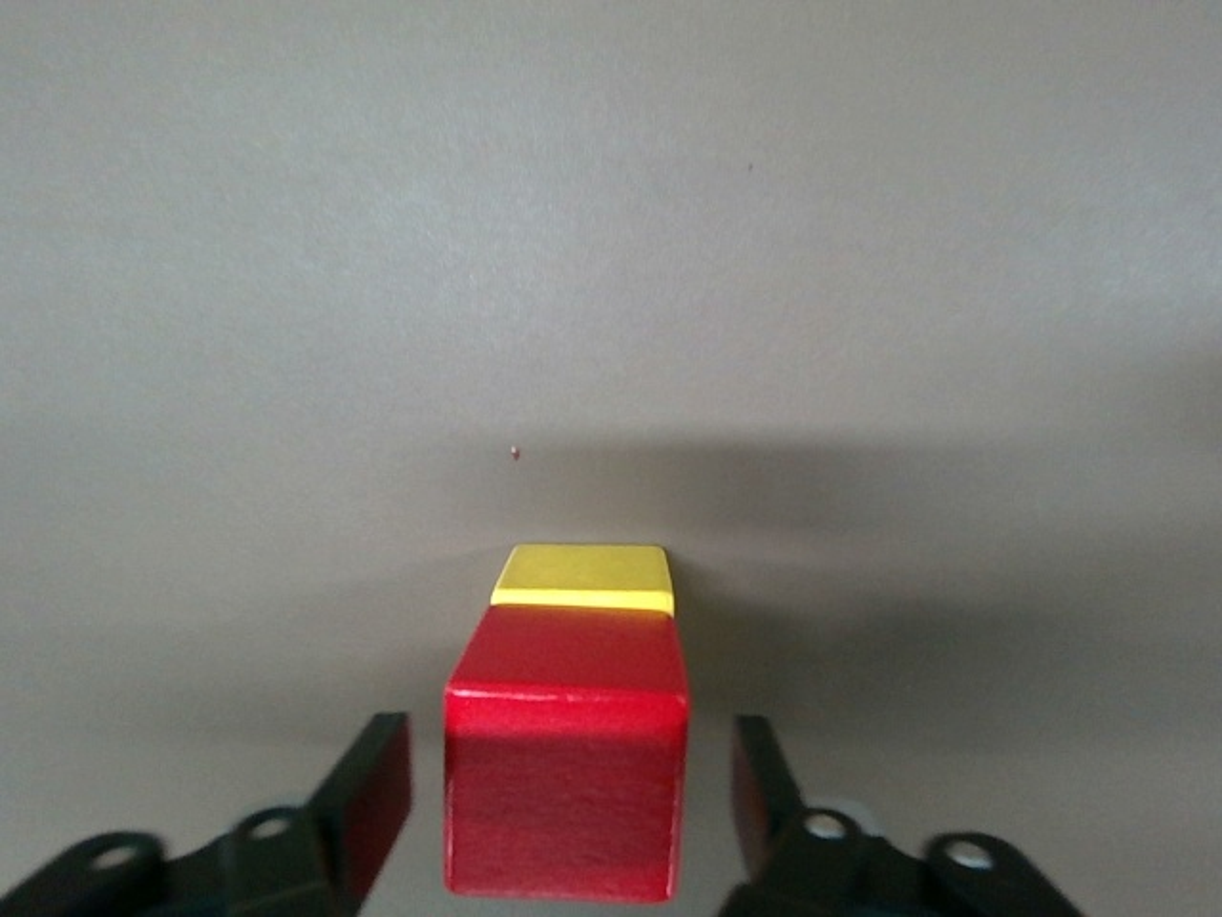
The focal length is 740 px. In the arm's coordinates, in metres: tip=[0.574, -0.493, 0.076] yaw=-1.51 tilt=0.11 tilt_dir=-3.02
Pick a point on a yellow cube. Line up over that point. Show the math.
Yellow cube: at (625, 577)
Where the gripper would land: (570, 746)
Error right in the picture ≈ 0.013 m
Error up in the picture ≈ 0.020 m
Picture right, in the arm's axes = (cos(yaw), sin(yaw)) = (cos(-1.51), sin(-1.51)) = (0.061, -0.998)
Picture up, in the arm's axes = (-sin(yaw), cos(yaw)) = (0.998, 0.061)
Move = error right · picture right + error up · picture up = 0.013 · (0.061, -0.998) + 0.020 · (0.998, 0.061) = (0.021, -0.012) m
Target = tip + move = (0.574, -0.493) + (0.021, -0.012) = (0.595, -0.505) m
Length of the move = √(0.021² + (-0.012)²) = 0.024 m
Lined up before moving (within 0.02 m)? 0.024 ≥ 0.02, so no
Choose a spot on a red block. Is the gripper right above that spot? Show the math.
Red block: at (566, 698)
Where the gripper would land: (570, 746)
Error right in the picture ≈ 0.001 m
Error up in the picture ≈ 0.021 m
Picture right, in the arm's axes = (cos(yaw), sin(yaw)) = (cos(-1.51), sin(-1.51)) = (0.061, -0.998)
Picture up, in the arm's axes = (-sin(yaw), cos(yaw)) = (0.998, 0.061)
Move = error right · picture right + error up · picture up = 0.001 · (0.061, -0.998) + 0.021 · (0.998, 0.061) = (0.021, 0.000) m
Target = tip + move = (0.574, -0.493) + (0.021, 0.000) = (0.595, -0.493) m
Length of the move = √(0.021² + 0.000²) = 0.021 m
Lined up (within 0.02 m)? 0.021 ≥ 0.02, so no
